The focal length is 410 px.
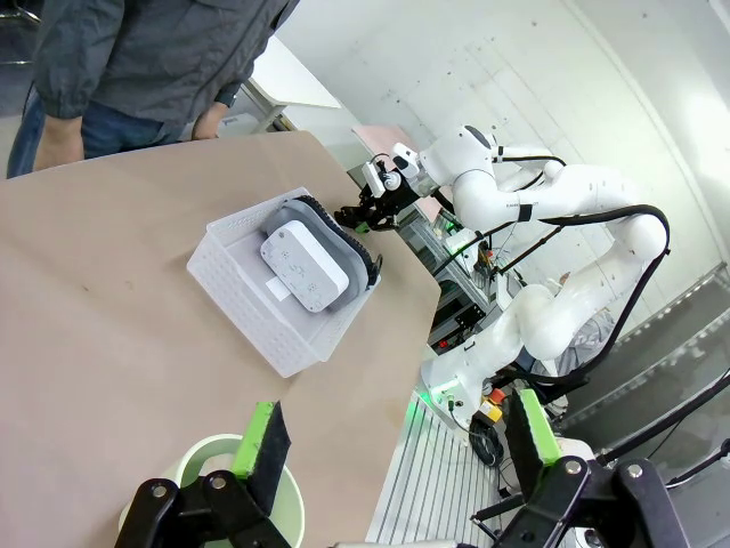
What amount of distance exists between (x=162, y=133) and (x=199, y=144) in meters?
0.071

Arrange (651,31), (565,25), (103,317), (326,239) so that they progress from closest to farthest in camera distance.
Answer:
(103,317)
(326,239)
(651,31)
(565,25)

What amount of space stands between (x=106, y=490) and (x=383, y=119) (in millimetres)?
3320

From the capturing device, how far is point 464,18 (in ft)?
8.794

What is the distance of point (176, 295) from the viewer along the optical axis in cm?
45.3

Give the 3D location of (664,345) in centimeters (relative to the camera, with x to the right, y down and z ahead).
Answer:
(269.6, 58.6, 301.7)

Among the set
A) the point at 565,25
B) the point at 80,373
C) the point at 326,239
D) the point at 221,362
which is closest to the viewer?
the point at 80,373

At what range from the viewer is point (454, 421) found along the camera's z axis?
99.7 centimetres

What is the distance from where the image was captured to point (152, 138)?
1.950 feet

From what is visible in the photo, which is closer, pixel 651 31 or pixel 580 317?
pixel 580 317

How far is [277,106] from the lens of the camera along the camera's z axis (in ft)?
3.908

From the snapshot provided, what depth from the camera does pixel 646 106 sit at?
241.4 centimetres

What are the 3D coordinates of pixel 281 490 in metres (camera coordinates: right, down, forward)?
(-0.055, 0.137, 0.244)

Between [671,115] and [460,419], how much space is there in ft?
8.802

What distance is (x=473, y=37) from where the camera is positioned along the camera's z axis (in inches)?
107.40

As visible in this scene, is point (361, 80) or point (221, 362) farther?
point (361, 80)

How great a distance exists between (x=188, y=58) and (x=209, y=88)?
123 mm

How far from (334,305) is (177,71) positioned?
0.444 m

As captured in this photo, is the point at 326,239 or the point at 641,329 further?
the point at 641,329

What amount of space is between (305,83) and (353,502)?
1338mm

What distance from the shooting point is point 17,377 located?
25.5cm

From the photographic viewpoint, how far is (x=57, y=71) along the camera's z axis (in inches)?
14.30

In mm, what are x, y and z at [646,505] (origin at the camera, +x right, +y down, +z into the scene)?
(71, 57, 76)
